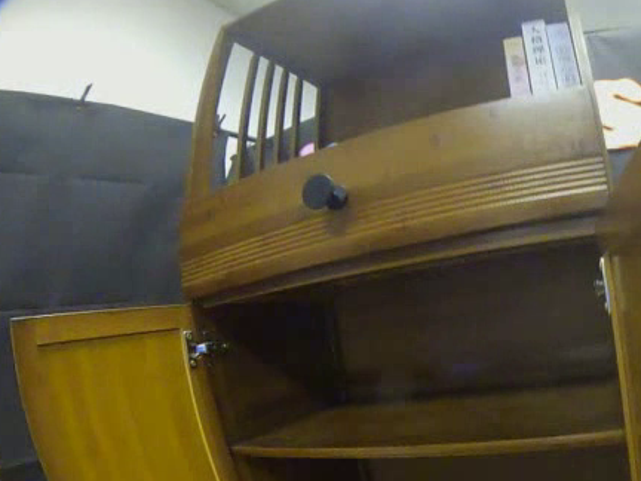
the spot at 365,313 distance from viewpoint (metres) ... 0.766
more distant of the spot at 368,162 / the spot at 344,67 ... spot at 344,67
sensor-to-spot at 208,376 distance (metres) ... 0.605
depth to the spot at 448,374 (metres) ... 0.661
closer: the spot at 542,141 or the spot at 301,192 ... spot at 542,141
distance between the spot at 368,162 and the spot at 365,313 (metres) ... 0.348
